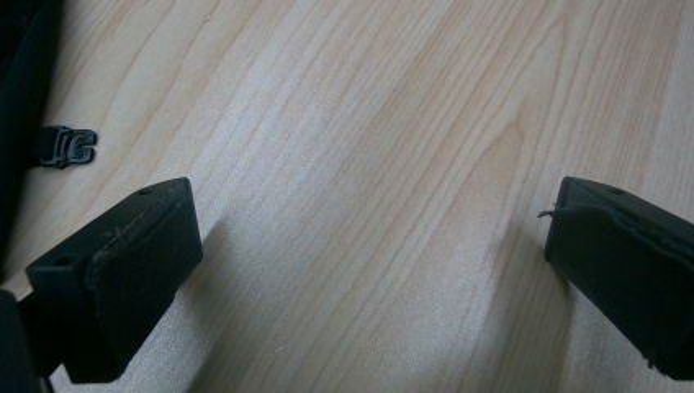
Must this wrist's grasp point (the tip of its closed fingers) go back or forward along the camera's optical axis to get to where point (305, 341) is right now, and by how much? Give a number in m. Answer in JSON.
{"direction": "back", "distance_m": 0.024}

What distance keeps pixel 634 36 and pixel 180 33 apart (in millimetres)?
162

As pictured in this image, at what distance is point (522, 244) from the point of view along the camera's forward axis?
0.317 ft

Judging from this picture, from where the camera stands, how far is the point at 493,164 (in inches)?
4.17

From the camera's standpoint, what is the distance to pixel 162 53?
4.83 inches

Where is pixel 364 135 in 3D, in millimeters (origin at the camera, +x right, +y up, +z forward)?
(5, 19, 110)

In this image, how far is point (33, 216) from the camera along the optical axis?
0.10m

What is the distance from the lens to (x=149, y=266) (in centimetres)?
6.5

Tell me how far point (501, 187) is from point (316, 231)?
0.180 feet

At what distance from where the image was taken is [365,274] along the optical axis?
3.68 inches

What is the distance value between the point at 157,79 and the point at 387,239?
0.303 ft

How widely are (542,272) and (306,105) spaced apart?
0.08m

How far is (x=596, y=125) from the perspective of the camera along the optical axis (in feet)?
0.37

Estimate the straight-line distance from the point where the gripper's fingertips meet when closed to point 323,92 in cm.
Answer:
4.0

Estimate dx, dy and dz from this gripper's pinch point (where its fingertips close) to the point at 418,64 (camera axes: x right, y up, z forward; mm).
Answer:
(14, 47, 9)

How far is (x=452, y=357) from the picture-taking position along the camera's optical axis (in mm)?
86

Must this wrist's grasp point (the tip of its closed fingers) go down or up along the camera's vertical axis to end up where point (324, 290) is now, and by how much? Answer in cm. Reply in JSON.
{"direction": "down", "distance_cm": 2.2}

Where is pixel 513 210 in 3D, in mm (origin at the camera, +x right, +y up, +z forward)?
(47, -4, 101)

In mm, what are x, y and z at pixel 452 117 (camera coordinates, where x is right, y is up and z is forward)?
(33, 25, 113)

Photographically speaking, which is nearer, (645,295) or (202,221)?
(645,295)

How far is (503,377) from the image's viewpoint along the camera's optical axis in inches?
3.32

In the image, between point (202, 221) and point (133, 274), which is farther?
point (202, 221)

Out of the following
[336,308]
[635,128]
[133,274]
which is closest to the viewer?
[133,274]

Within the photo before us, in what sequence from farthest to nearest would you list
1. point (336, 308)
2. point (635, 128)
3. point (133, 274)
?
point (635, 128) → point (336, 308) → point (133, 274)

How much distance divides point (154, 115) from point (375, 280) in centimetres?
8.6

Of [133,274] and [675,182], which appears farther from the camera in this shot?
[675,182]

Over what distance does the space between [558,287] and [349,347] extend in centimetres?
5.7
